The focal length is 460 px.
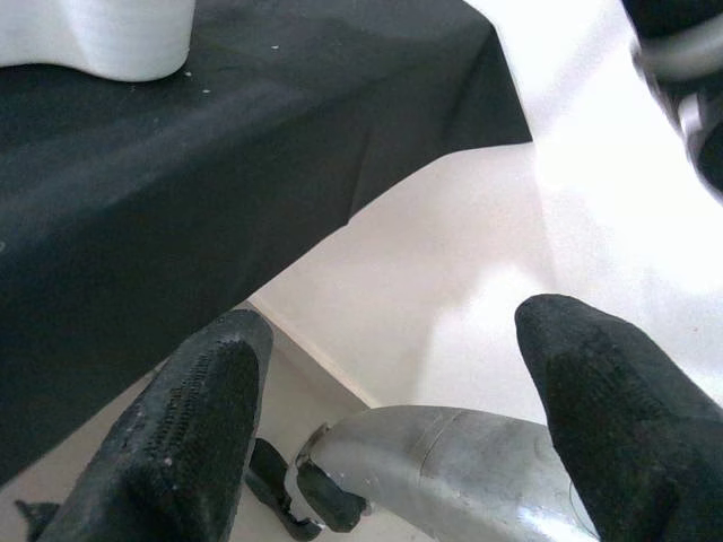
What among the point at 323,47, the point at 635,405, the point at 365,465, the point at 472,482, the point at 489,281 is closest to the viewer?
the point at 635,405

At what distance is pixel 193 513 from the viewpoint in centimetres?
6.3

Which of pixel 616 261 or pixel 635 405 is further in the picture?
pixel 616 261

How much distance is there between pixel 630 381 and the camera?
69 mm

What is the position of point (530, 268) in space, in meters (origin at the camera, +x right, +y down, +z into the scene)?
(0.183, -0.005, 0.524)

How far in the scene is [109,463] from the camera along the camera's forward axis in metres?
0.060

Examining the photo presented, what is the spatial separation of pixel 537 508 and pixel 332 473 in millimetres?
251

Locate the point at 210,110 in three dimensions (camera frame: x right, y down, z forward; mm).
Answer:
(-51, -53, 148)

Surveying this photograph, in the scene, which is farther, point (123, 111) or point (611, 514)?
point (123, 111)

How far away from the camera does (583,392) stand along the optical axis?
0.075 m

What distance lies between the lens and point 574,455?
0.079 meters

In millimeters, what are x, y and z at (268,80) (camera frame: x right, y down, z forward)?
(-36, -68, 164)

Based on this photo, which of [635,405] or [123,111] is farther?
[123,111]

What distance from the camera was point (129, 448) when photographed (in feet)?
0.199

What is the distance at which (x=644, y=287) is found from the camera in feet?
1.470

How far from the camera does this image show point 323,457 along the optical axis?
19.16 inches

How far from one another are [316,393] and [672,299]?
2.086 feet

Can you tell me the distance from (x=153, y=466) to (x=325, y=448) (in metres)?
0.456

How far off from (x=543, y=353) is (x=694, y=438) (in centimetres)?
2.9

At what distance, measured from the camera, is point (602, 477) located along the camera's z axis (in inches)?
2.78

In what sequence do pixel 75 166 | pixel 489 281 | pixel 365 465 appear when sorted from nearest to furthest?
pixel 75 166, pixel 365 465, pixel 489 281

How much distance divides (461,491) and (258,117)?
11.08 inches
